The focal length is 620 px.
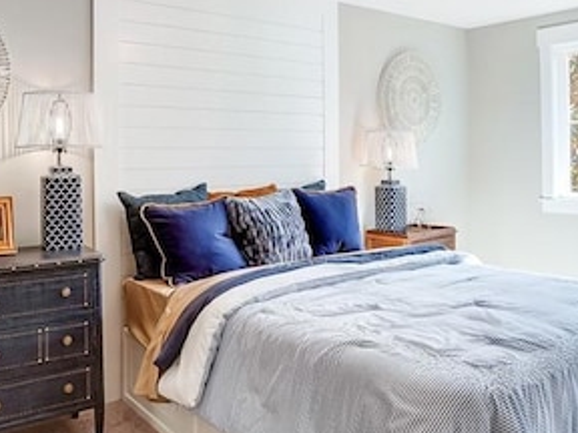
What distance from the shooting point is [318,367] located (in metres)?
1.94

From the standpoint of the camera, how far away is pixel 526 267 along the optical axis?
197 inches

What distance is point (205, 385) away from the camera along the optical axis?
2.37 meters

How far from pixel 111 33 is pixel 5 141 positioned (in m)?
0.79

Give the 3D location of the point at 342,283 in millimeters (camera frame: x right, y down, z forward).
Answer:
(219, 276, 2679)

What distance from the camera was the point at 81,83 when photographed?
311 cm

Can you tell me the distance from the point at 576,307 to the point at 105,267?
7.12 feet

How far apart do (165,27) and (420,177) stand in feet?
7.79

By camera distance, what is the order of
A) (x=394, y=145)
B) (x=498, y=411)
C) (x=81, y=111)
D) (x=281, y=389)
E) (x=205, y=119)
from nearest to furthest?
(x=498, y=411) → (x=281, y=389) → (x=81, y=111) → (x=205, y=119) → (x=394, y=145)

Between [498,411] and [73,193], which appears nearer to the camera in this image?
[498,411]

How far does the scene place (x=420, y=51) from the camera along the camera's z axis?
4.75 metres

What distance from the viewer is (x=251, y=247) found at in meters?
3.07

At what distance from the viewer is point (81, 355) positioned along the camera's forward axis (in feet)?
8.86

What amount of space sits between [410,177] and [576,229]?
4.12 ft

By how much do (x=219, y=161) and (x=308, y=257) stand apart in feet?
2.78

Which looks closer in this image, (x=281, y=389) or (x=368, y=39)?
(x=281, y=389)

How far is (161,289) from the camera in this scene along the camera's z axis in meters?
2.84

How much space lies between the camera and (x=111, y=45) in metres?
3.17

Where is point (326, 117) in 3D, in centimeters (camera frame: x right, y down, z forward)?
(24, -67, 415)

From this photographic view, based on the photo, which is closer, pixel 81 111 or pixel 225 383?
pixel 225 383

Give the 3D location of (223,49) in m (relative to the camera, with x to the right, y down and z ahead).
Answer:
(-0.39, -1.01, 3.64)

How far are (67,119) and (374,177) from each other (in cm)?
235

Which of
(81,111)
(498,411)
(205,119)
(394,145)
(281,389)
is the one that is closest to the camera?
(498,411)
